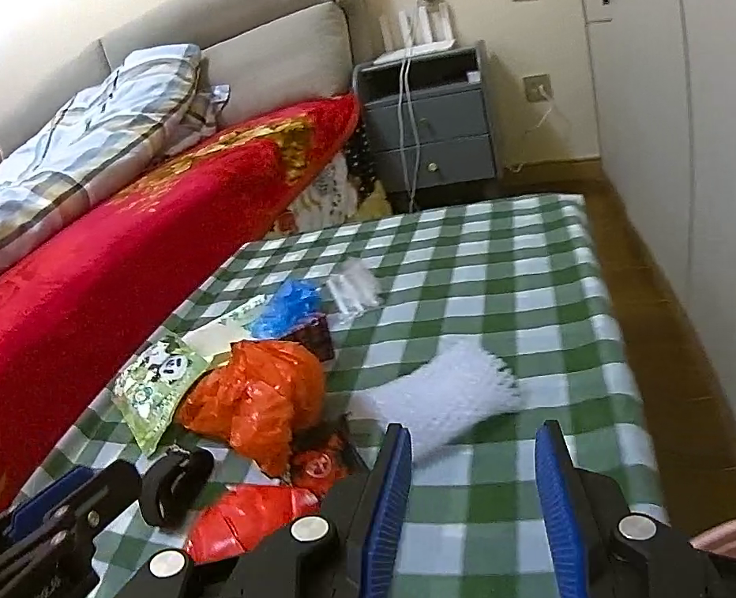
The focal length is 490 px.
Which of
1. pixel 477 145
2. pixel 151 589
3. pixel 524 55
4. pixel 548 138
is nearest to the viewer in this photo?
pixel 151 589

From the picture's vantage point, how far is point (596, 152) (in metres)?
1.426

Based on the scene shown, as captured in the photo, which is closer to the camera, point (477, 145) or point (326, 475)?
point (326, 475)

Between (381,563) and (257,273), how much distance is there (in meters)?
0.573

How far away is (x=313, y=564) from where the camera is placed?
72 mm

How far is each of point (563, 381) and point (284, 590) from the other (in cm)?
27.2

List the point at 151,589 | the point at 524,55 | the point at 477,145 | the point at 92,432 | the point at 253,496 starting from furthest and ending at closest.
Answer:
the point at 524,55 > the point at 477,145 > the point at 92,432 > the point at 253,496 > the point at 151,589

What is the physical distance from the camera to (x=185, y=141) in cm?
120.0

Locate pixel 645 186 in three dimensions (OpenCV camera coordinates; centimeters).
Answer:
(56.6, -24.6, 87.3)

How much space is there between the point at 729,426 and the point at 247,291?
66.2cm

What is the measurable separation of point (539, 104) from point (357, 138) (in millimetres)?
647

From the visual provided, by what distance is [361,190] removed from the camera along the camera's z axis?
118.8 centimetres

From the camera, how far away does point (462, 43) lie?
4.493 ft

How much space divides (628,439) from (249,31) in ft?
4.717

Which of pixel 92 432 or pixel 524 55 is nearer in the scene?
pixel 92 432

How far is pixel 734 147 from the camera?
1.362 ft

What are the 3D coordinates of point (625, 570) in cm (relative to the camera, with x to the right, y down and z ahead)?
(4.0, 4.4, 6.1)

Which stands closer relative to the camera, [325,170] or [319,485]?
[319,485]

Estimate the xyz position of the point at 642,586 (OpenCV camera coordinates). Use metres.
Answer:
(0.040, 0.045, 0.056)

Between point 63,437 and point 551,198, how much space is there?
606 mm

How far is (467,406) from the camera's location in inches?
10.90

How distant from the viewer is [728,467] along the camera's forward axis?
476mm

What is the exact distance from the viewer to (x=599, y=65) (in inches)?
44.37
